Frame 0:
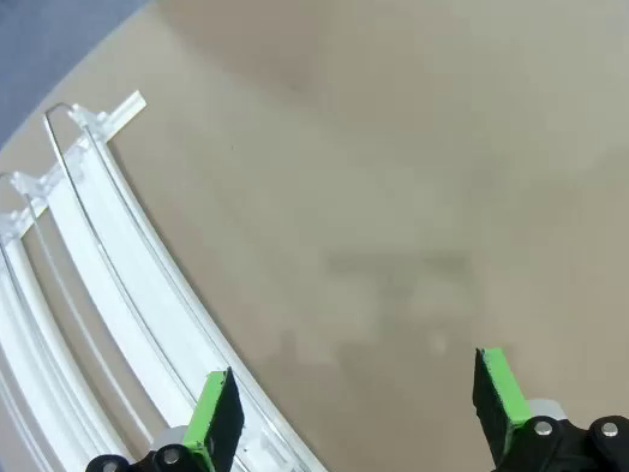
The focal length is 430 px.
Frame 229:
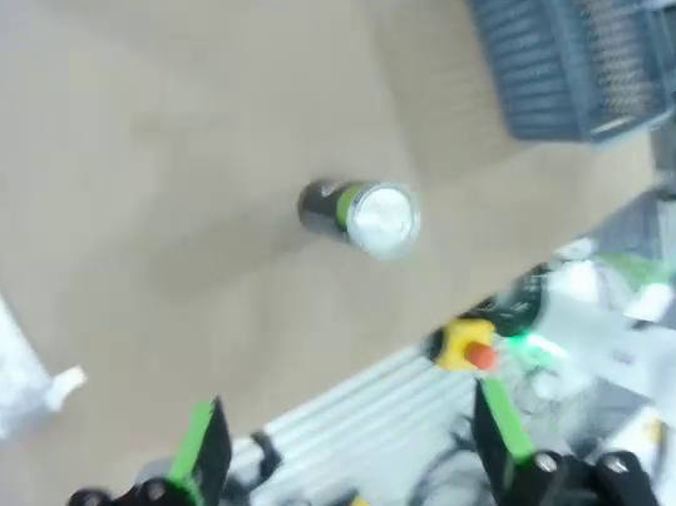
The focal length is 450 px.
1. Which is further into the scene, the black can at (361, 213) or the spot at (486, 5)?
The spot at (486, 5).
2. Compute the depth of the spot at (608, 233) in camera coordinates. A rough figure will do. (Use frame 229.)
Approx. 217 centimeters.
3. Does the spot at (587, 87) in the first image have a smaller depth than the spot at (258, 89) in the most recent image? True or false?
True.
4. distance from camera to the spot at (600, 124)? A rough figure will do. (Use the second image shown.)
Approx. 58 centimeters.
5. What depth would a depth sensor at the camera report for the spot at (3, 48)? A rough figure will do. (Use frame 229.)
Approx. 31 centimeters.
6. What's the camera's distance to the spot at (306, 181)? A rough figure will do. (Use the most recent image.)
Approx. 44 centimeters.
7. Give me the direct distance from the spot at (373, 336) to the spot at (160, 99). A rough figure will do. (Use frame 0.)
Approx. 22 centimeters.
